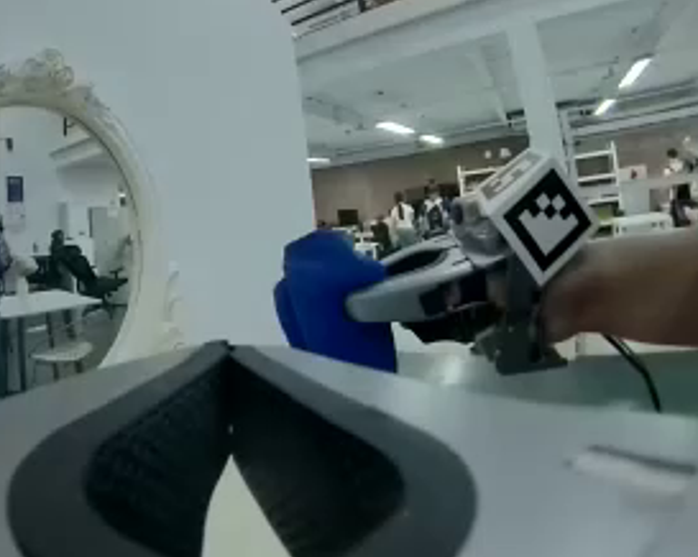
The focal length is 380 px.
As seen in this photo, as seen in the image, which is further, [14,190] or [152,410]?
[14,190]

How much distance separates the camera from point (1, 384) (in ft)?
1.689

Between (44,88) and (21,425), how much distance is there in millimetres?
717

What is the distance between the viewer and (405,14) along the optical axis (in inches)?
107.91

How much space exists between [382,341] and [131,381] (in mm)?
261

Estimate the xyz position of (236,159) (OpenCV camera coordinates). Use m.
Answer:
(-0.314, -0.335, 1.041)

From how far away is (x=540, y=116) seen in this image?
2632 millimetres

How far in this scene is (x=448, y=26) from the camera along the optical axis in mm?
2726

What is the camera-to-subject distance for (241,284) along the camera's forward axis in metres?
1.071

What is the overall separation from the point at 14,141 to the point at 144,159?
291mm

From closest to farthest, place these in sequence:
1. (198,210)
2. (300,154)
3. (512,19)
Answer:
(198,210) → (300,154) → (512,19)

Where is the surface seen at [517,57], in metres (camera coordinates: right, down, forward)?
(1.340, -1.504, 2.590)

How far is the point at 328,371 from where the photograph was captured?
0.104 metres

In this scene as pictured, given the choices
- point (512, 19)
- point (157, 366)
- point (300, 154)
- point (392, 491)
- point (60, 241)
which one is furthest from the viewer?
point (512, 19)

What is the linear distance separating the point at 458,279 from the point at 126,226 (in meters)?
0.720

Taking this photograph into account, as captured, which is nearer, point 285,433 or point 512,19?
point 285,433

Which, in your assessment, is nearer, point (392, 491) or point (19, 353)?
point (392, 491)

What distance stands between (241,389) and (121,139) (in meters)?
0.755

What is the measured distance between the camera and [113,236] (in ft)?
2.354

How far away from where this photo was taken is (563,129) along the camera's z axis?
268.6 cm

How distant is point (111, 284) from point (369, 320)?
0.649 metres

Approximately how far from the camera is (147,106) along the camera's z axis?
2.382 feet

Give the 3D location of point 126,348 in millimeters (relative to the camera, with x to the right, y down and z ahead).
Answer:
(-447, 172, 739)
